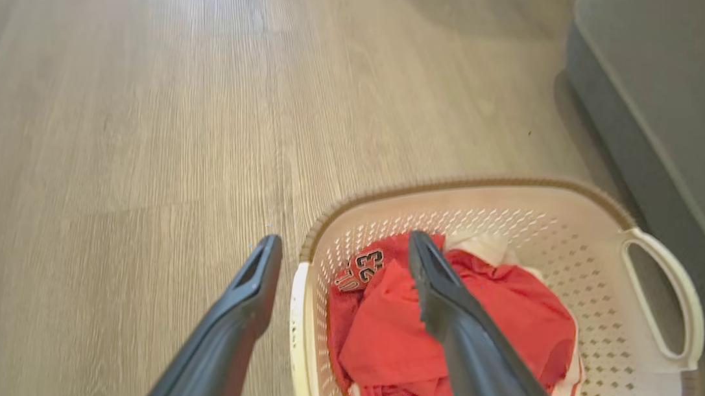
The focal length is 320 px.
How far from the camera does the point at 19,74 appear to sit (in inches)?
20.46

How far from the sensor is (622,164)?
404 millimetres

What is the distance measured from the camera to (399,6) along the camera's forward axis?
627 mm

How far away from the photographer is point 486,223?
344 millimetres

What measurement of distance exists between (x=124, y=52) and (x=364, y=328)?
0.610 metres

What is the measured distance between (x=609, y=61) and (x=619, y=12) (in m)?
0.057

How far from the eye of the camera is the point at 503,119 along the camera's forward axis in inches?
20.41

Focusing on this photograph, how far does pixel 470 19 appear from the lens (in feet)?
2.035

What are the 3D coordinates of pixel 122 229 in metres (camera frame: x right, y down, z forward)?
(-0.302, 0.042, 0.410)

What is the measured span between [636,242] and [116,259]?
1.818ft

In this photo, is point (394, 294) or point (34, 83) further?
point (34, 83)

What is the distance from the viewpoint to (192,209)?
42.7 centimetres

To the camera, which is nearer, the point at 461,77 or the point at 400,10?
the point at 461,77

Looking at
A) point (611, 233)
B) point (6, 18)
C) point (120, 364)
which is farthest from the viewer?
point (6, 18)

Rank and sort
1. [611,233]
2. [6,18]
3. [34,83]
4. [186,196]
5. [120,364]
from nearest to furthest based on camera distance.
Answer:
[611,233] → [120,364] → [186,196] → [34,83] → [6,18]

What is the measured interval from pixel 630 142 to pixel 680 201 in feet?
0.298

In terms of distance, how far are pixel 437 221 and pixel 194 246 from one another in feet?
0.989

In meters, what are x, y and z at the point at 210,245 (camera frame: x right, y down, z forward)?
(-0.182, 0.061, 0.404)

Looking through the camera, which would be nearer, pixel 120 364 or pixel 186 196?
pixel 120 364

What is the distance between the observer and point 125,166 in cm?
45.2

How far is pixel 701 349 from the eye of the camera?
216 mm

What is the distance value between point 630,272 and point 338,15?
1.970 ft

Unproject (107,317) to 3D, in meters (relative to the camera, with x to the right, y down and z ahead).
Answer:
(-0.284, 0.139, 0.358)
